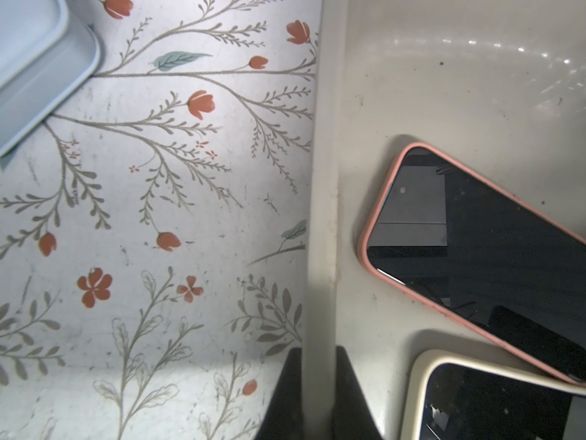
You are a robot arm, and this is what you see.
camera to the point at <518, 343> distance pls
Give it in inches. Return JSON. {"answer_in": 4.5}
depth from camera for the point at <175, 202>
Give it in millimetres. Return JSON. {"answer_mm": 139}
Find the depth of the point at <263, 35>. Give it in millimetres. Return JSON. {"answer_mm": 155}
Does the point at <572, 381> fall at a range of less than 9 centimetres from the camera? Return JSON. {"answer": false}
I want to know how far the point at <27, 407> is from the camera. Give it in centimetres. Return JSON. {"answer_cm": 12.5}
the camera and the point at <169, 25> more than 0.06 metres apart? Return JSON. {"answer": true}
